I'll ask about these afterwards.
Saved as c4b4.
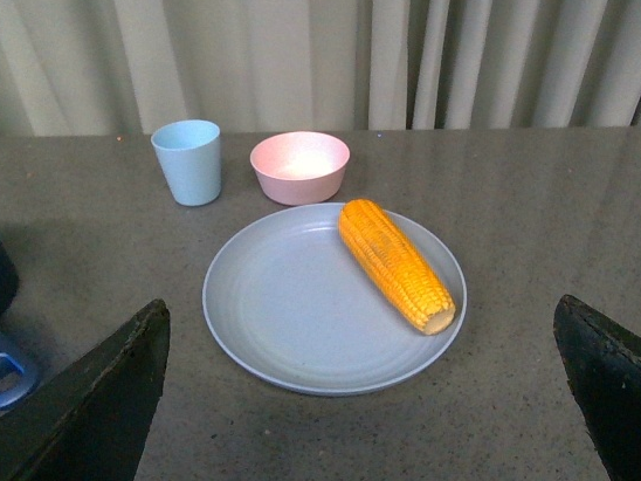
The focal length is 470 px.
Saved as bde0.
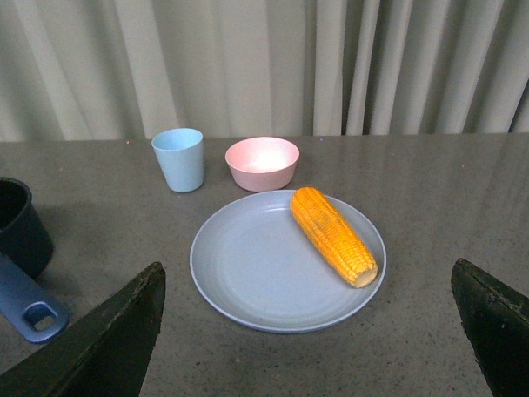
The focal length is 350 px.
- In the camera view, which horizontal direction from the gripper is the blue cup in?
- Left
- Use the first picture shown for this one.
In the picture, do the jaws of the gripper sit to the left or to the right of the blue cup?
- Right
